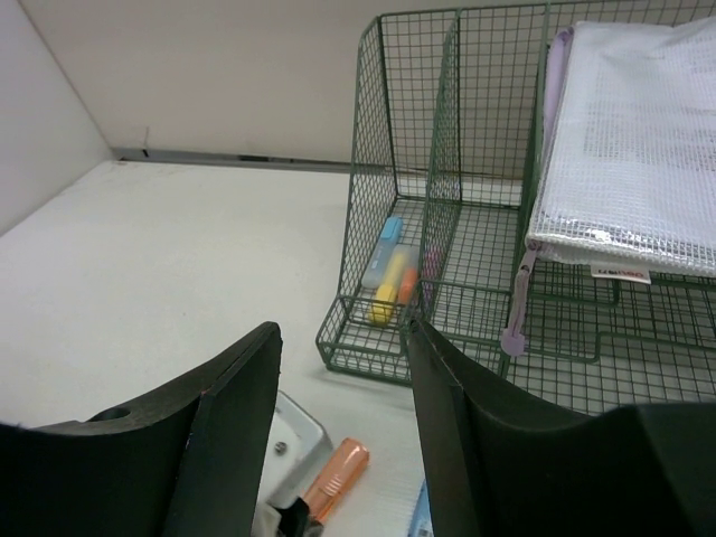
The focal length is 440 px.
the point at (95, 250) vs the point at (614, 77) nearer = The point at (614, 77)
the point at (517, 143) depth estimate = 63.1 cm
which farther the point at (206, 404) or the point at (684, 194) = The point at (684, 194)
camera-to-point at (571, 373) distance = 41.3 cm
d(the point at (571, 373), the point at (614, 77)) = 25.7 cm
range to the point at (487, 299) = 49.1 cm
point-to-point distance the point at (95, 250)–the point at (517, 143) = 65.3 cm
